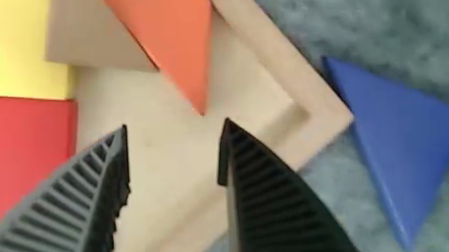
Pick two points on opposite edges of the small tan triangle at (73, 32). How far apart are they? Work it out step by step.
True size ≈ 2.5 cm
Opposite edges: (45, 55), (108, 7)
Size in pixels = sqrt((108 - 45)^2 + (55 - 7)^2) = 79 px
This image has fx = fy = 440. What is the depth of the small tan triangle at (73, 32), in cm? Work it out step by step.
Depth = focal length * true size / size in pixels = 440 * 2.5 / 79 = 13.9 cm
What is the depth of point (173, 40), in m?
0.141
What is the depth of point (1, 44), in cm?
14.1
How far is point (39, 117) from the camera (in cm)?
14.1
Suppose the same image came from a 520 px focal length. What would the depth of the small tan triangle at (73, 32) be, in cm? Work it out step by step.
Depth = focal length * true size / size in pixels = 520 * 2.5 / 79 = 16.5 cm
